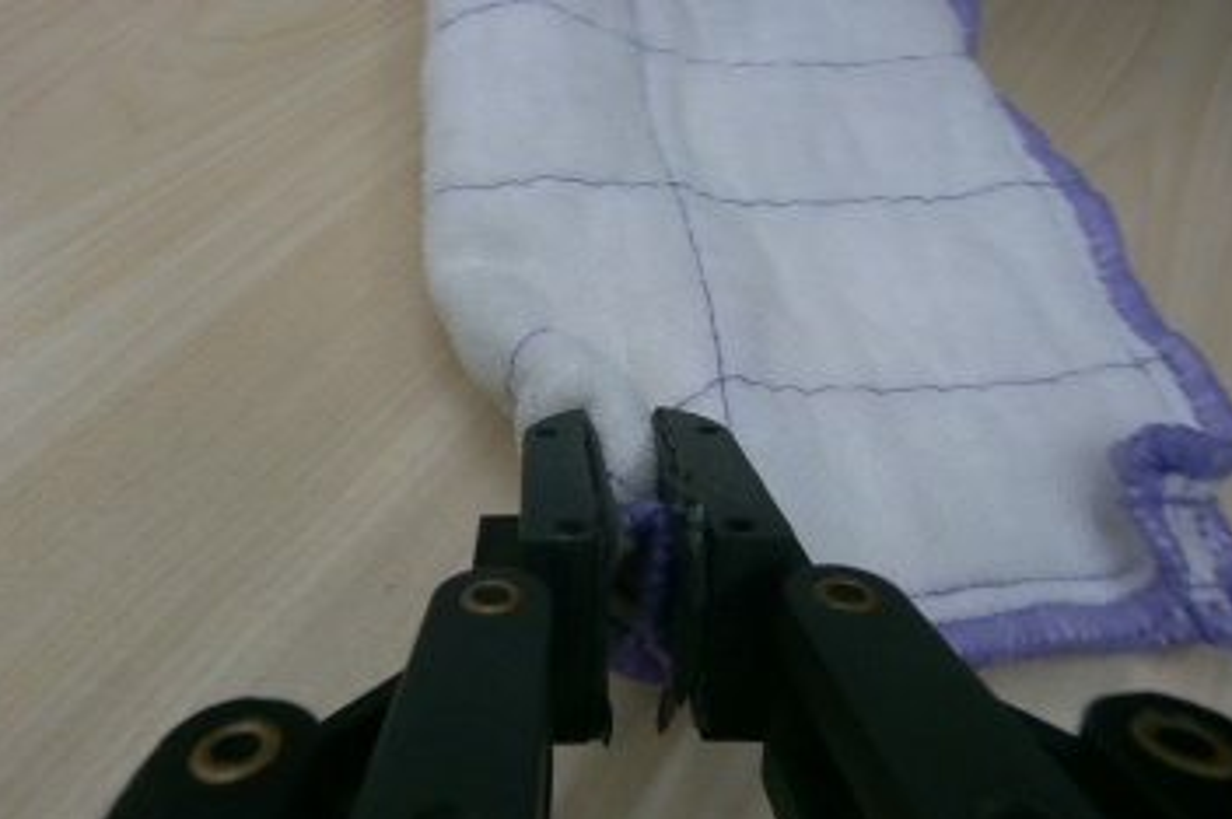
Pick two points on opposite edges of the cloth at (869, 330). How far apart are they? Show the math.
Real size ≈ 13.2 cm
Edges: (449, 330), (1170, 330)
Size in the image = 1170 - 449 = 721 px
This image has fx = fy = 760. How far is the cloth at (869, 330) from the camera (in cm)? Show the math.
Distance = focal length × real size / size in the image = 760 × 13.2 / 721 = 13.9 cm
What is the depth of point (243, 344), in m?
0.138
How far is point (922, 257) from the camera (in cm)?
14.9
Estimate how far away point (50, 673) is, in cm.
10.8
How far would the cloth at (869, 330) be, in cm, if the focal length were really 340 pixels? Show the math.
Distance = focal length × real size / size in the image = 340 × 13.2 / 721 = 6.2 cm
